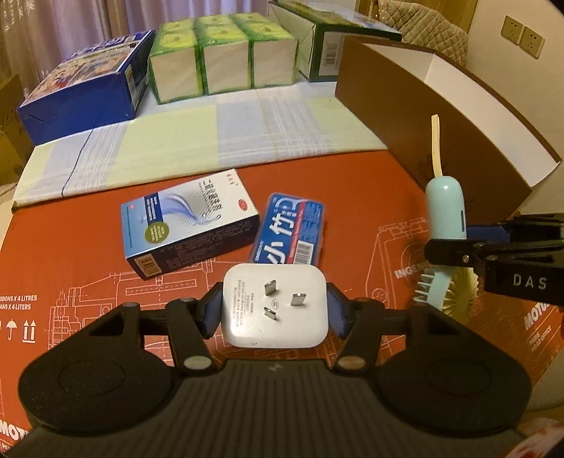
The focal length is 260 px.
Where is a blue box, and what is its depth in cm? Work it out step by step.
Position in the image: (290, 233)
Edges: (260, 226), (322, 239)
Size in the image = sqrt((322 - 260)^2 + (239 - 226)^2) = 63 px
Physical size: about 5.2 cm
Distance = focal length * physical size / size in the image = 260 * 5.2 / 63 = 21.5 cm
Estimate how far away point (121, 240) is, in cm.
23.6
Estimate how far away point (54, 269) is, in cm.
20.7
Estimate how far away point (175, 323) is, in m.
0.080
